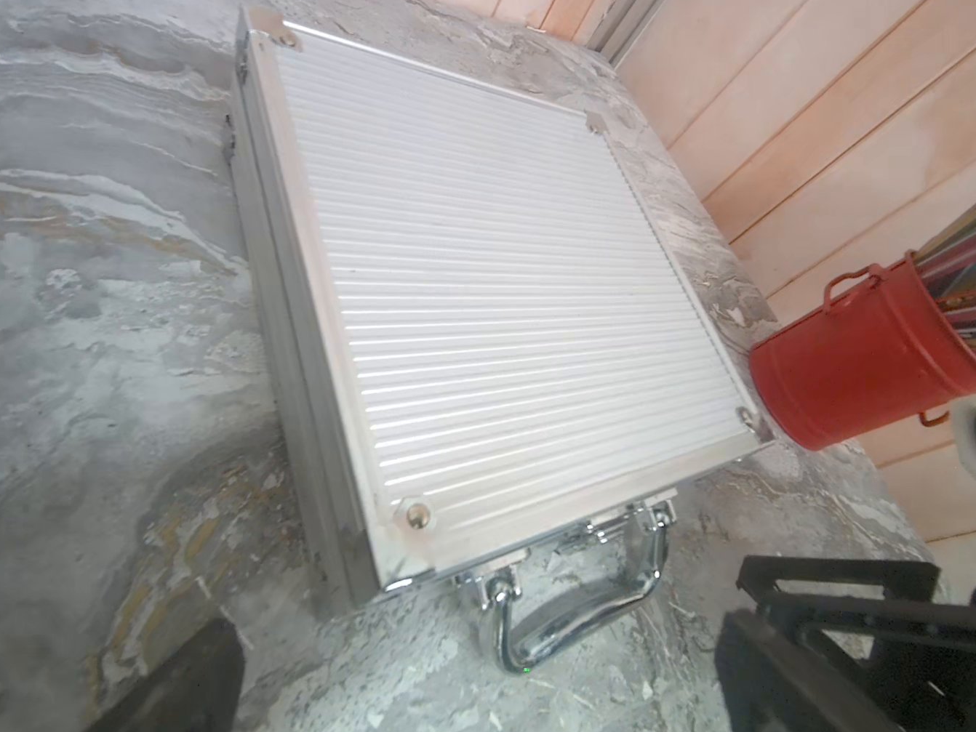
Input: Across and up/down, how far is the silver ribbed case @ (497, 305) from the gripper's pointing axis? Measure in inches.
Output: 0.2 inches to the right, then 0.9 inches up.
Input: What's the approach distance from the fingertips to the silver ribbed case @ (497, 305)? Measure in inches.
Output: Approximately 4.2 inches.
